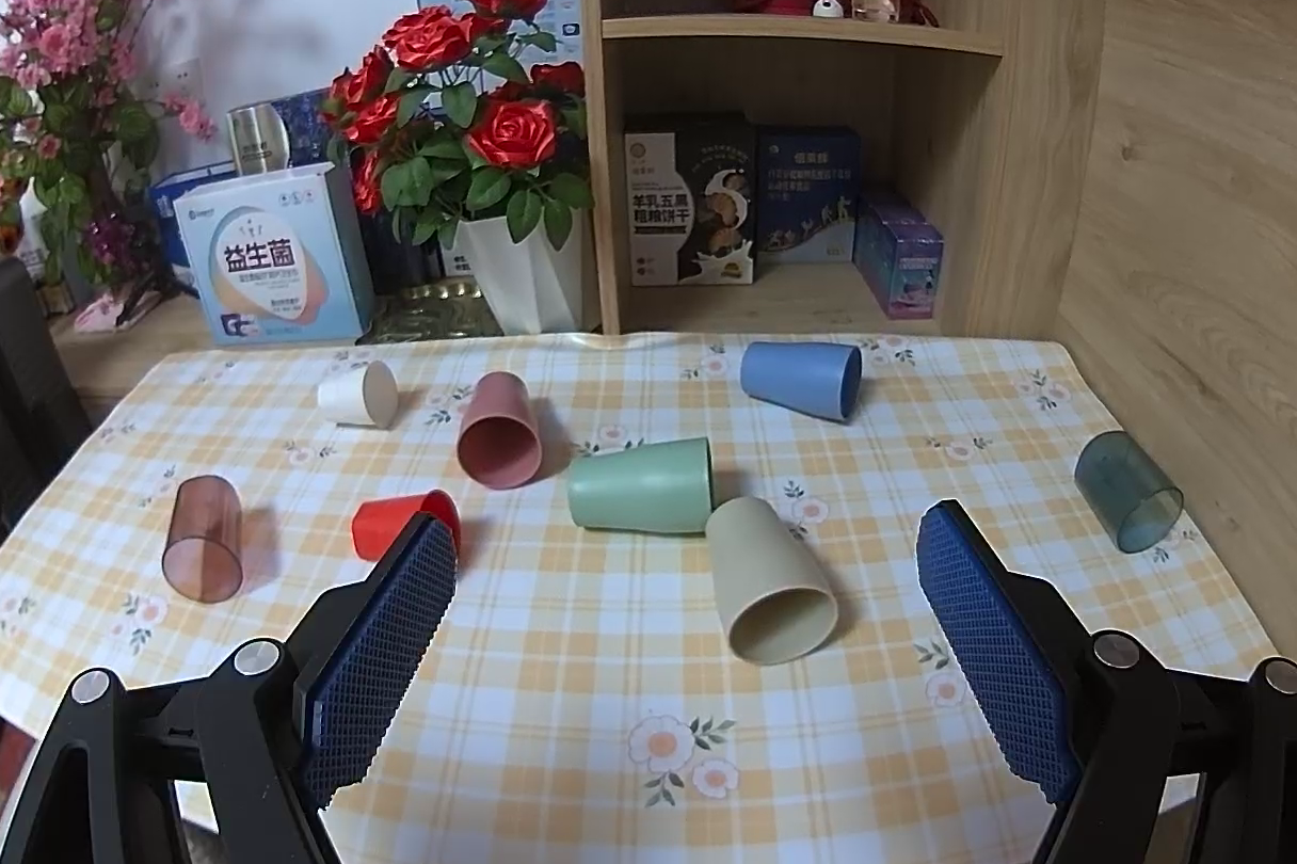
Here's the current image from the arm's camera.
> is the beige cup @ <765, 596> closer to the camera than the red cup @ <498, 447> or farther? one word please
closer
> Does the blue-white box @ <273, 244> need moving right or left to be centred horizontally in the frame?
right
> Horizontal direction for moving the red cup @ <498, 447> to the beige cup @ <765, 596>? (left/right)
right
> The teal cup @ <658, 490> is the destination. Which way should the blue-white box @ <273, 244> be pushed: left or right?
right
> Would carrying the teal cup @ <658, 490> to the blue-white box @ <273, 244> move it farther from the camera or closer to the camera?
farther
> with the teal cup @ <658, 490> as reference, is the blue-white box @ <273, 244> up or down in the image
up
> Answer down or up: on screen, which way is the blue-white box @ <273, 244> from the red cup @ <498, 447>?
up
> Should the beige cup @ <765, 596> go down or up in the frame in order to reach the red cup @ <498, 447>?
up
